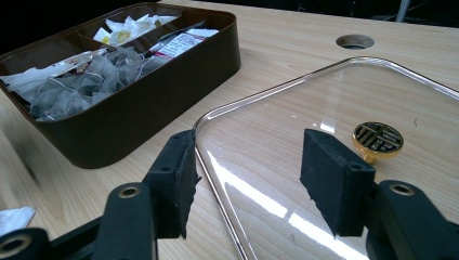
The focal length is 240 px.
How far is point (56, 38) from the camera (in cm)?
35.6
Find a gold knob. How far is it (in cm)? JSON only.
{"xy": [377, 138], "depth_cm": 17.0}
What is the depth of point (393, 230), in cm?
5.5
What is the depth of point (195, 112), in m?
0.271
